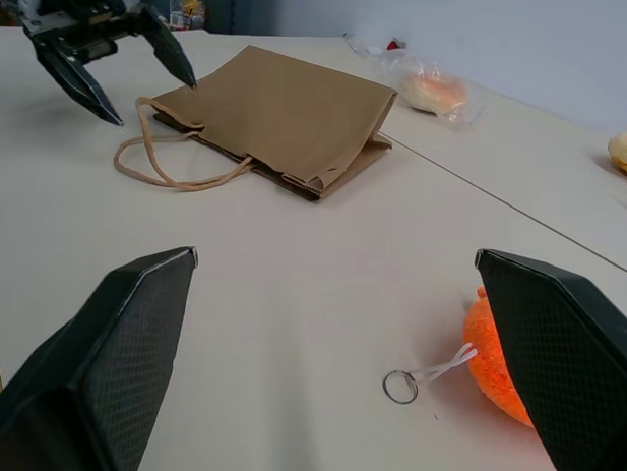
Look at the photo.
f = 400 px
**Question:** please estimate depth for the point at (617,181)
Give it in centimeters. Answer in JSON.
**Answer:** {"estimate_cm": 46.2}

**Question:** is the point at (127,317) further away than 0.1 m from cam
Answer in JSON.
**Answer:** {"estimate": false}

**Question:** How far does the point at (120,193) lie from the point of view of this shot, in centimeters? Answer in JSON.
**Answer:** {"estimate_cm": 28.1}

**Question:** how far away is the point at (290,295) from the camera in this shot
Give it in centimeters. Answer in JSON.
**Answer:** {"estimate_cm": 23.1}

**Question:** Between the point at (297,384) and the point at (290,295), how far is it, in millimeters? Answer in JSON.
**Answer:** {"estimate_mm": 56}

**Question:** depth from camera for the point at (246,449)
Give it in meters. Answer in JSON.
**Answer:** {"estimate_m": 0.160}

